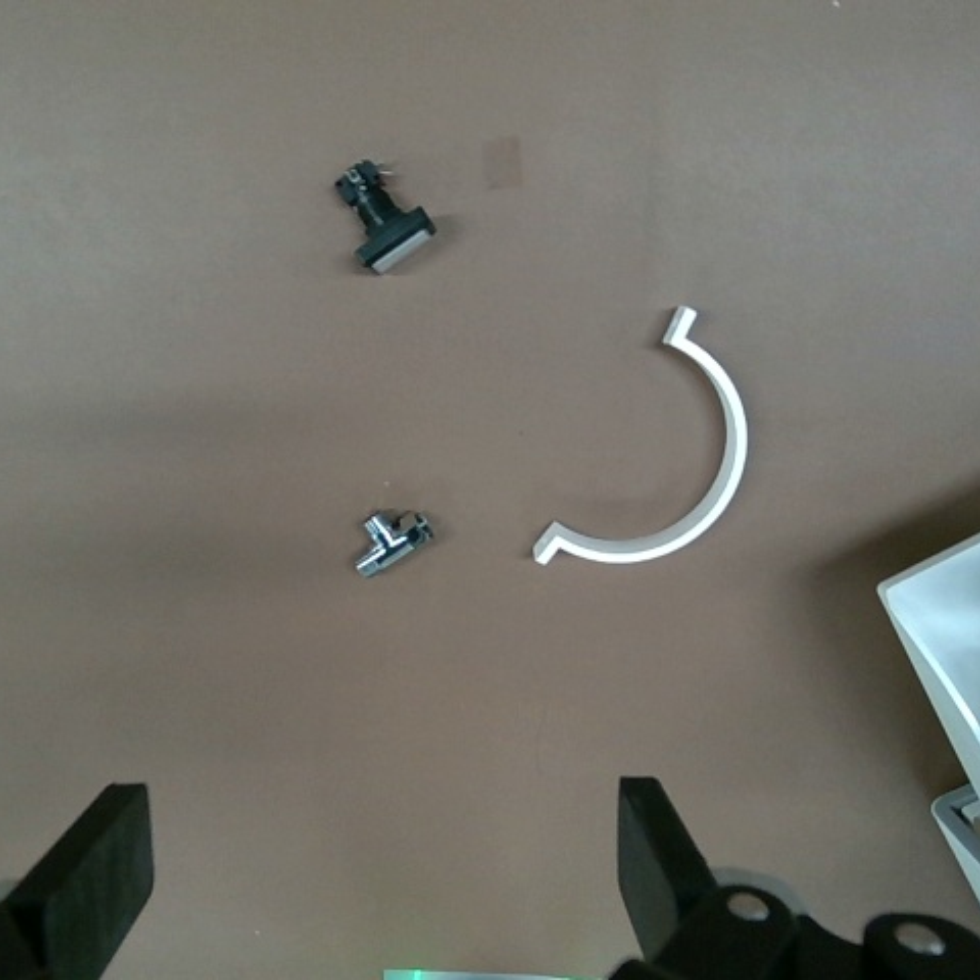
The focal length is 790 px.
Query: How far away along the pointing direction is the white curved strip from the gripper fingertips? Reply in plain English.
Result: Along the gripper's pointing direction, the white curved strip lies ahead of the fingertips by 383 millimetres.
Query: If the gripper were to line up with the white curved strip, would it shift left or right? Reply in plain English.
Result: From the hand's current position, the white curved strip is to the right.
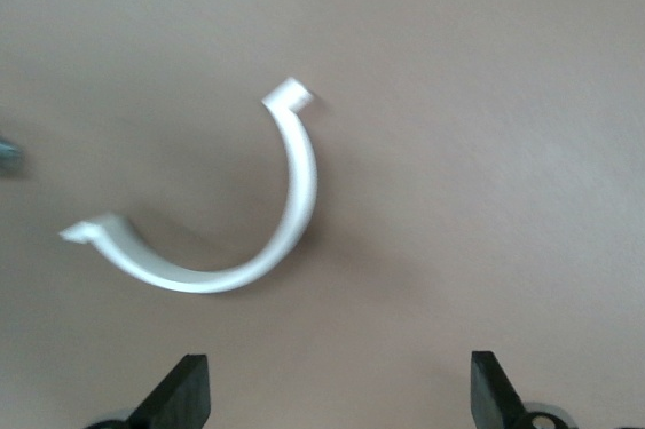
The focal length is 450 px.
Query: How far away along the pointing direction is the white curved strip from the gripper fingertips? Reply in plain English.
Result: Along the gripper's pointing direction, the white curved strip lies ahead of the fingertips by 147 millimetres.
Query: If the gripper were to line up with the white curved strip, would it shift left or right? Reply in plain English.
Result: From the hand's current position, the white curved strip is to the left.
